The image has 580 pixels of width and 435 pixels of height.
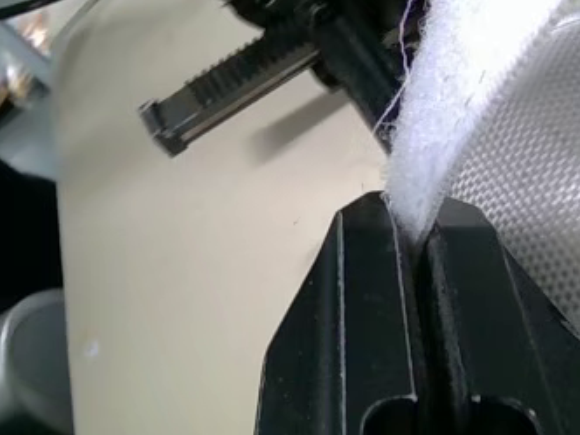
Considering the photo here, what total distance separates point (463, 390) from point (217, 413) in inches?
4.88

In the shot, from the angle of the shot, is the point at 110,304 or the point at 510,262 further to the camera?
the point at 110,304

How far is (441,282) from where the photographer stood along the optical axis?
7.3 cm

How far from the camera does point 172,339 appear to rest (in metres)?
0.193

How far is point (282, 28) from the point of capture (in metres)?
0.165

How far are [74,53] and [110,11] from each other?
23 millimetres

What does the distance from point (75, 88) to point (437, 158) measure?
219mm

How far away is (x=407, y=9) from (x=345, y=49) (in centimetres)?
1.6

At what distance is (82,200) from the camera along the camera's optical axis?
0.783 feet

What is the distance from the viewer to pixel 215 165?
215 millimetres

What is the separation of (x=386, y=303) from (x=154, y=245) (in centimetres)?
15.2

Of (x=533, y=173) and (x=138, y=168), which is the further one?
(x=138, y=168)

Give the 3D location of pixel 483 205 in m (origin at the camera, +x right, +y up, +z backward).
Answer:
(0.031, 0.002, -0.107)

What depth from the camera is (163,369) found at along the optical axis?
190 millimetres

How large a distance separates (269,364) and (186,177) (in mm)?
157

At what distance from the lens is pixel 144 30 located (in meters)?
0.266

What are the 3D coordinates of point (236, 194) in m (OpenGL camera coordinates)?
(-0.016, 0.007, -0.205)

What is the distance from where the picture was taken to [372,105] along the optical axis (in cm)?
14.0

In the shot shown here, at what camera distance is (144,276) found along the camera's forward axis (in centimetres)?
20.9

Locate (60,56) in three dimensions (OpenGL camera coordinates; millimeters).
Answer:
(-95, 67, -286)

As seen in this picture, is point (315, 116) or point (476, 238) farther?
point (315, 116)
